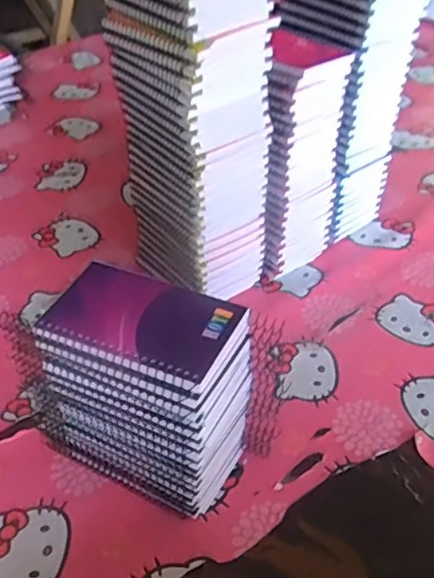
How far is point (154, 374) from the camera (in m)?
0.45
